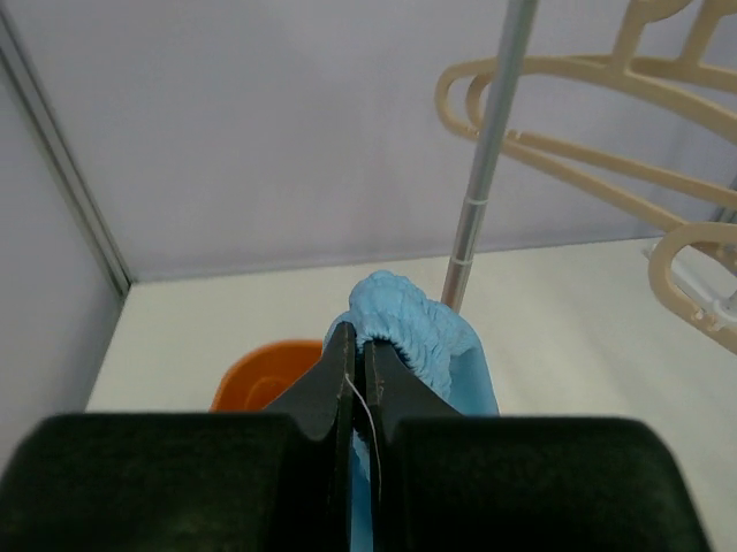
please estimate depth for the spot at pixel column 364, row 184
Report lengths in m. 0.76
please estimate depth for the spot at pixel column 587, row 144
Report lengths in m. 0.77
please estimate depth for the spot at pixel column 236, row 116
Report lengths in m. 0.65
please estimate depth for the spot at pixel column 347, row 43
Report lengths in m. 0.61
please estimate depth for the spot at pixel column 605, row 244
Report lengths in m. 0.91
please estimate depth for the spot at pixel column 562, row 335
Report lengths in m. 0.72
